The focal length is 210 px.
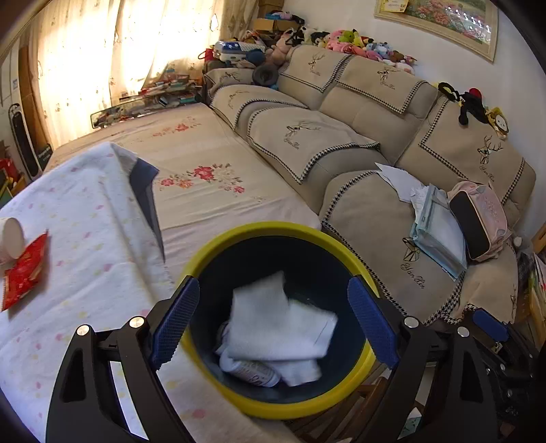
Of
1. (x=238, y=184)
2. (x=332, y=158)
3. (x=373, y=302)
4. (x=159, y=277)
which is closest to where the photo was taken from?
(x=373, y=302)

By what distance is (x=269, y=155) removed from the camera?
110.3cm

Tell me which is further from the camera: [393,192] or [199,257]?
[393,192]

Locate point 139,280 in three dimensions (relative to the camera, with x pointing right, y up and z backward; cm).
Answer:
(-11.4, -4.9, -15.1)

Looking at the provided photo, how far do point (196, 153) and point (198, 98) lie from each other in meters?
1.19

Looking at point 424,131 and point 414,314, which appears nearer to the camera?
point 414,314

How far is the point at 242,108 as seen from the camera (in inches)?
49.06

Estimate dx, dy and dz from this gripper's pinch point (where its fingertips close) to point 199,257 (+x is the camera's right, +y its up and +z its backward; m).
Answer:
(-0.080, -0.002, -0.091)

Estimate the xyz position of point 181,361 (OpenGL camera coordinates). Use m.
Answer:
(-0.064, -0.098, -0.116)

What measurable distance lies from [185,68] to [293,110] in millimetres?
1780

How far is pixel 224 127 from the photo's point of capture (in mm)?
1497

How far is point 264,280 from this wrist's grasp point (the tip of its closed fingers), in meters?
0.17

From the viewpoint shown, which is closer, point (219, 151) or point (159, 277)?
point (159, 277)

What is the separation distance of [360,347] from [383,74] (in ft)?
4.77

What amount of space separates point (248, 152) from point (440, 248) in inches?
45.54

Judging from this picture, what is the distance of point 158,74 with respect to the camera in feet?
5.58

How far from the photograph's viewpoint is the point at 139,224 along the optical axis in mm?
226

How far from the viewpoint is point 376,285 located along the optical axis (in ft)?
2.23

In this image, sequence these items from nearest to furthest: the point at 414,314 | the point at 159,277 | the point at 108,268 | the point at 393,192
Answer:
the point at 108,268 → the point at 159,277 → the point at 414,314 → the point at 393,192

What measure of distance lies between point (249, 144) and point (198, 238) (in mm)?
811

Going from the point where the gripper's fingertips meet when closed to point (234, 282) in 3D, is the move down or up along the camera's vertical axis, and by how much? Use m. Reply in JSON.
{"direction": "down", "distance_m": 0.044}

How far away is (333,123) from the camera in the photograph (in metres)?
1.08

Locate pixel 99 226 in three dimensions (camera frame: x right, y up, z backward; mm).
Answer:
(-186, -2, -171)

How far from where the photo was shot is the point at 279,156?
3.329ft

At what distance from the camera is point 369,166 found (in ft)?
2.88

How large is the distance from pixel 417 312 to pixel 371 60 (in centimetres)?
153.0

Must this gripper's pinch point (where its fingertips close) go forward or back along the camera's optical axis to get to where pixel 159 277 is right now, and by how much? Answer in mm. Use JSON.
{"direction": "forward", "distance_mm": 85}
